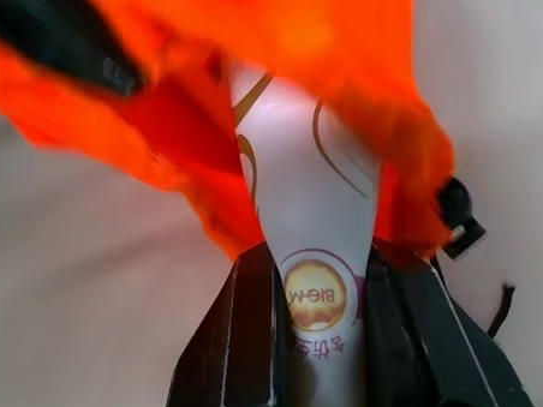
Has the white tube at x=315, y=211 got more than 10 cm of space between it and the camera? Yes or no?

no

Tell me if point x=242, y=365 is nearer to the camera than 3 cm. Yes or no?

no

Is point x=360, y=268 nearer to the point the photo was taken from than point x=509, y=331? Yes or no?

yes

quick q: point x=202, y=361 under 4 cm from the cam? Yes or no?

no

In three-dimensional space, how far apart are point x=242, y=365 and the white tube at x=315, y=211 (cm)? Number only.

2.5

For this image, determine the depth of point x=232, y=329. Measure in cm. Number only.

6.5

Need depth of point x=365, y=363 from the camera. Measure in cm. Number only.

6.9

From this vantage point, how far off is point x=315, y=127 (cm)? Number only.

7.5

